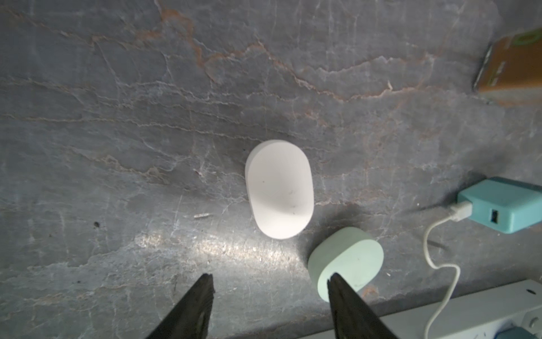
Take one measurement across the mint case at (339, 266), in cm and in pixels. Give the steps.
Physical size: about 5.4 cm
Edges: (315, 285), (374, 240)
Size in the image = sqrt((374 - 315)^2 + (285 - 240)^2) = 74 px
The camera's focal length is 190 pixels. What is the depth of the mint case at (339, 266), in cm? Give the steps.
Depth = focal length * physical size / size in the image = 190 * 5.4 / 74 = 13.9 cm
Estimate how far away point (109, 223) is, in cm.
12.0
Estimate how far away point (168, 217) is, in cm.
12.7
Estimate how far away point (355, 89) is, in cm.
13.6
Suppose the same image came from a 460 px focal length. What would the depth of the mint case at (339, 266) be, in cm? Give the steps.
Depth = focal length * physical size / size in the image = 460 * 5.4 / 74 = 33.6 cm
